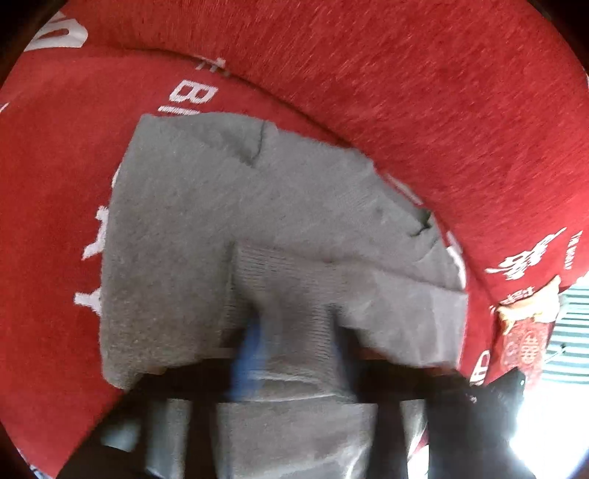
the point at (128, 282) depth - 4.5 inches
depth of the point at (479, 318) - 16.2 inches
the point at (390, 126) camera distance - 5.5 inches
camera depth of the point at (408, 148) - 6.1 inches
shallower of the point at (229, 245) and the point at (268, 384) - The point at (268, 384)
